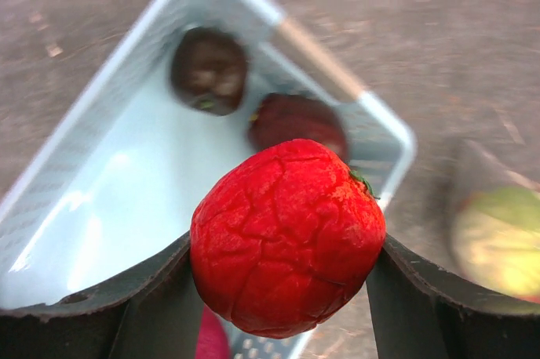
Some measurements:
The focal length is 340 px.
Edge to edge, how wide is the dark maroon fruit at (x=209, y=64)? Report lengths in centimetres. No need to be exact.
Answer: 5 cm.
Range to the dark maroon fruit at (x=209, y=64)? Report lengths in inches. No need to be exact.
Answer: 9 in.
